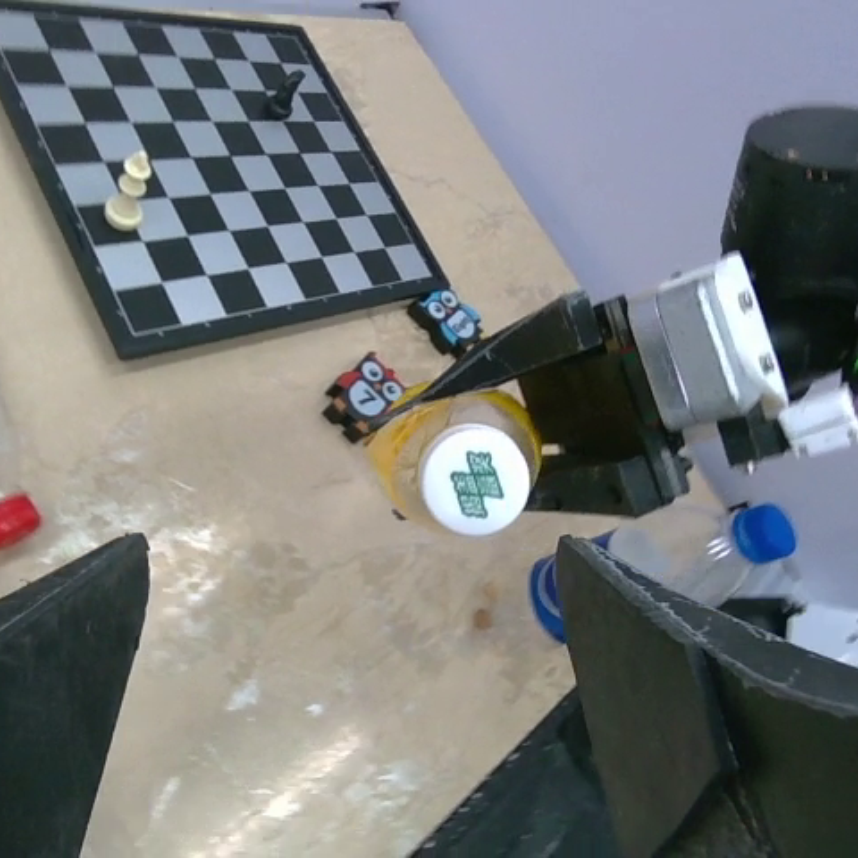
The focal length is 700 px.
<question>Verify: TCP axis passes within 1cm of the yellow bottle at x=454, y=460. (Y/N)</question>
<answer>N.</answer>
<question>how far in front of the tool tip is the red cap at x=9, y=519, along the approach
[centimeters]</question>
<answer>Still 12.8cm.</answer>
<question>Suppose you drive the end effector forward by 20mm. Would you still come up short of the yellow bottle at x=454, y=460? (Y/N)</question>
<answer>Y.</answer>
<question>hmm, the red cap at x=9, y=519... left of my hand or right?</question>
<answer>Left for the red cap at x=9, y=519.</answer>
